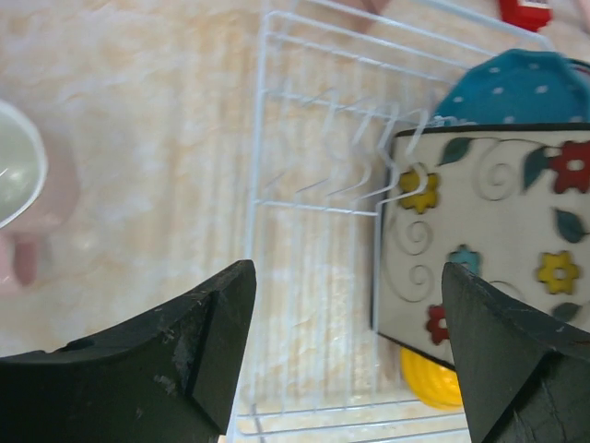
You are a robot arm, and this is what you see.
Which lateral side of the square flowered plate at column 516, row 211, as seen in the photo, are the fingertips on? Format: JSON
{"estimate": "left"}
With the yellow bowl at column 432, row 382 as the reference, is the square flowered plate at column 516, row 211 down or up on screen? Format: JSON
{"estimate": "up"}
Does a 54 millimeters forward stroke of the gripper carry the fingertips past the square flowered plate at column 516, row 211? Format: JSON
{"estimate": false}
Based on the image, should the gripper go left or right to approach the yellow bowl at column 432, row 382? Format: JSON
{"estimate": "right"}
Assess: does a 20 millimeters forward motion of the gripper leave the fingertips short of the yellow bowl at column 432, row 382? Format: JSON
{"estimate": true}
